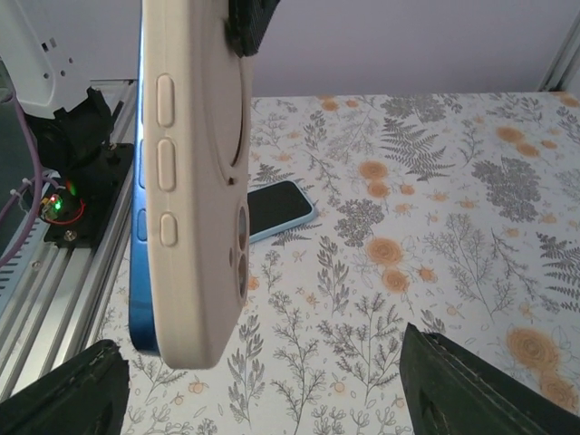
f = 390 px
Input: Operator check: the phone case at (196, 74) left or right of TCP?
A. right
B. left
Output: B
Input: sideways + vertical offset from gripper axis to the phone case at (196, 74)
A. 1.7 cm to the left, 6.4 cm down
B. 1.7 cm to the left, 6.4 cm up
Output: B
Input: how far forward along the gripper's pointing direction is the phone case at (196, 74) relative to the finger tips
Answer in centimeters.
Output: 1.9 cm
